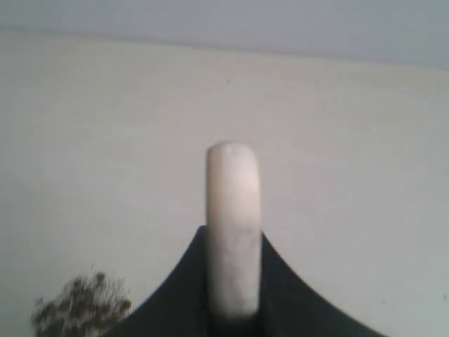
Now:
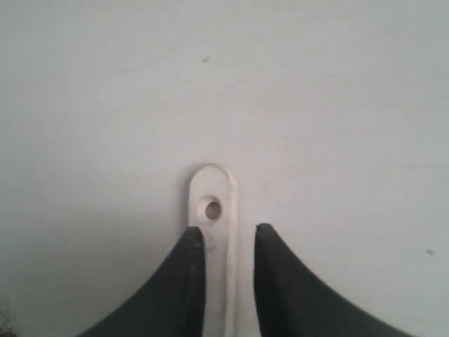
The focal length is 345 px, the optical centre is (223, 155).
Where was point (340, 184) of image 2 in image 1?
[344, 265]
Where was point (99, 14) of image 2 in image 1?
[219, 135]
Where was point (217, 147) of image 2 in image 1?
[282, 230]
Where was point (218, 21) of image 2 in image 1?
[291, 165]
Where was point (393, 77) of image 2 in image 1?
[374, 222]
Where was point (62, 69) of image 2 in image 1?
[188, 158]
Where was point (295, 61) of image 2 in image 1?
[329, 199]
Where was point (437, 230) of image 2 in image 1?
[385, 296]
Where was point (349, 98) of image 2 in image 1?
[353, 225]
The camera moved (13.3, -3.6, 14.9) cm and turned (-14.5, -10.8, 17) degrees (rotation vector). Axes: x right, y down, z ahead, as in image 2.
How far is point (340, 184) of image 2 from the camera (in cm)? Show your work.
Same point in image 1: (344, 265)
Lens distortion: small
Without the rotation = (344, 265) rotated by (14.5, 10.8, -17) degrees = (433, 129)
Parallax in x = 433 − 340 = 93 px
Pixels from centre = 433 − 223 = 210 px
Depth = (focal length × move right − pixels from centre × move ahead) / parallax = (345 × 13.3 − 210 × 14.9) / 93 = (4588.5 − 3129) / 93 = 1459.5 / 93 = 15.7 cm
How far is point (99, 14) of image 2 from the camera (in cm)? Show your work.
Same point in image 1: (219, 135)
Lens distortion: small
Without the rotation = (219, 135) rotated by (14.5, 10.8, -17) degrees = (266, 36)
Parallax in x = 266 − 99 = 167 px
Pixels from centre = 266 − 223 = 43 px
Depth = (focal length × move right − pixels from centre × move ahead) / parallax = (345 × 13.3 − 43 × 14.9) / 167 = (4588.5 − 640.7) / 167 = 3947.8 / 167 = 23.6 cm
